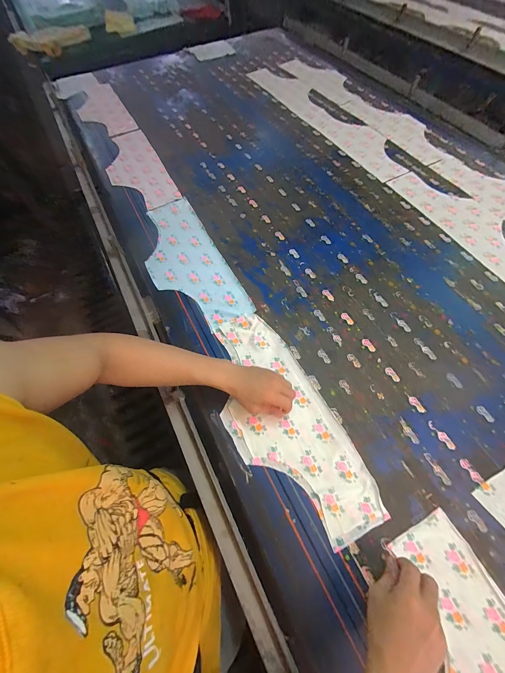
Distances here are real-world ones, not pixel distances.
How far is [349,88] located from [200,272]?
130.9 cm

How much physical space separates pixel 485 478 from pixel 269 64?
2.065m

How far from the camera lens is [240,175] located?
897 mm

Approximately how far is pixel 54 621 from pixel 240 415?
369mm

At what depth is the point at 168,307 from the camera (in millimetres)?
679

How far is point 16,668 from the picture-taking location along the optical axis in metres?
0.152

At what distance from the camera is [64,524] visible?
217mm

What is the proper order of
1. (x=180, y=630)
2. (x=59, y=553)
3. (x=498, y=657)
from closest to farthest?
(x=59, y=553)
(x=180, y=630)
(x=498, y=657)

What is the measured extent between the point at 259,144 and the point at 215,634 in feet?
4.461

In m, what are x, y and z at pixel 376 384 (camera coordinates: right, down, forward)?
(0.256, 0.099, 0.560)

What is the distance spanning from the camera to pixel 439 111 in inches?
46.01

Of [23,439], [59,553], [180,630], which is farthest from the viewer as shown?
[180,630]

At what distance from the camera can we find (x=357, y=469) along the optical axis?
481mm

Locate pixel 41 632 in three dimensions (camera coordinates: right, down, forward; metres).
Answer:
(-0.134, 0.189, 0.173)

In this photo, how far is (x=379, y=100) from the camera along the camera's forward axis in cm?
119.0

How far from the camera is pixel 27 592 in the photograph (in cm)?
17.5

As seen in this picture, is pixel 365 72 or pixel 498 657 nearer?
pixel 498 657

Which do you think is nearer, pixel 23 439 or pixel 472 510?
pixel 23 439

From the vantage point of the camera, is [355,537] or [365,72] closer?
[355,537]

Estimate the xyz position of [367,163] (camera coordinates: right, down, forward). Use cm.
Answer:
(39.6, -59.4, 93.1)

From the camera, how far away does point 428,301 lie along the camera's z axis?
25.63 inches

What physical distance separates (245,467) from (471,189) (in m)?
1.044

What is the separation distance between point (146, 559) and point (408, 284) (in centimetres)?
73.8
